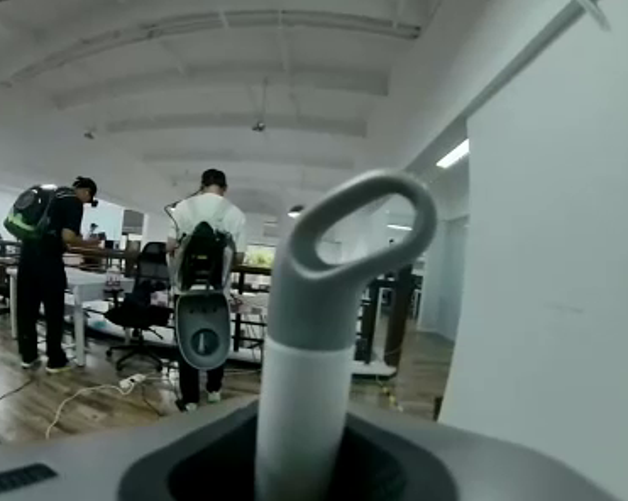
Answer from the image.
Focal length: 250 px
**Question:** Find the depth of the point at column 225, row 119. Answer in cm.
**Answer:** About 413.6 cm.

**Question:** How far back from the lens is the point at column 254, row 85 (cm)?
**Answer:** Roughly 307.8 cm from the viewpoint.

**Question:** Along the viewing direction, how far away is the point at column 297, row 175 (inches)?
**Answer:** The point at column 297, row 175 sits about 219.1 in away.

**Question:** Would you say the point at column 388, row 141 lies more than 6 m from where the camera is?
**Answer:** No

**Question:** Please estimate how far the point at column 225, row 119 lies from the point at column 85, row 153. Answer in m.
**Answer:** My estimate is 3.011 m.

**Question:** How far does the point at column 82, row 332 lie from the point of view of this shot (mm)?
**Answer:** Close to 1603 mm.

